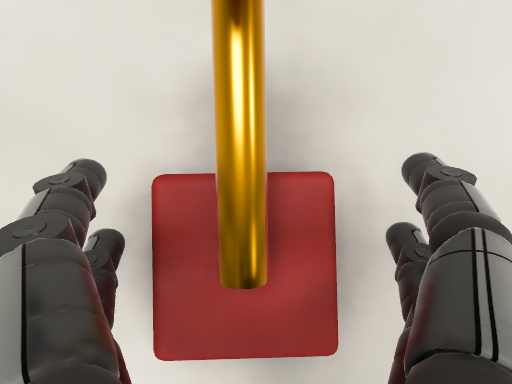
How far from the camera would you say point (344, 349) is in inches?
7.37

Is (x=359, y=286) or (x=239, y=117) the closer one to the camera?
(x=239, y=117)

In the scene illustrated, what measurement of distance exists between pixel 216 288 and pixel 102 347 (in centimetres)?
8.7

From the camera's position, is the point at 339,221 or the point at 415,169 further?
the point at 339,221

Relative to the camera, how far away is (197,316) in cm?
13.2

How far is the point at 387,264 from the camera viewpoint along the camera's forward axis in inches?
7.44

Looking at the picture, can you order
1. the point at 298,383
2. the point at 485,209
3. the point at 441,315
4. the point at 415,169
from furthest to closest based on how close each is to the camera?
the point at 298,383
the point at 415,169
the point at 485,209
the point at 441,315

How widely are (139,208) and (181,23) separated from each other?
0.13 meters

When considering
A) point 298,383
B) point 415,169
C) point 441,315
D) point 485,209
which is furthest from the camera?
point 298,383

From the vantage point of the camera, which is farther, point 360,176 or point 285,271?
point 360,176

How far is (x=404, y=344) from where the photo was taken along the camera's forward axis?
86 mm

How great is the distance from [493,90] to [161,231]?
0.23 meters

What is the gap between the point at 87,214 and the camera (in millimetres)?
94

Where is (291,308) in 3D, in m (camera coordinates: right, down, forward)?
(0.017, 0.055, 0.133)

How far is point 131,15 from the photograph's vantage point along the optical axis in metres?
0.19

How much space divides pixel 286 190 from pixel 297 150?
0.209 ft

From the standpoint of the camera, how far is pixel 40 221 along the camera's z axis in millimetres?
75

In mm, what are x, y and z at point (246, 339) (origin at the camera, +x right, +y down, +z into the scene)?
(-4, 69, 132)

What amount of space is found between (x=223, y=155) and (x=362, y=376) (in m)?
0.18

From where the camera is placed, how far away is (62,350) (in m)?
0.04

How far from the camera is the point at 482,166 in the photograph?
0.629 feet

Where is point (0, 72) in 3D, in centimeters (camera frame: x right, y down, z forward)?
(-16.9, -7.9, 18.7)

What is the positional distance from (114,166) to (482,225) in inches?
7.56
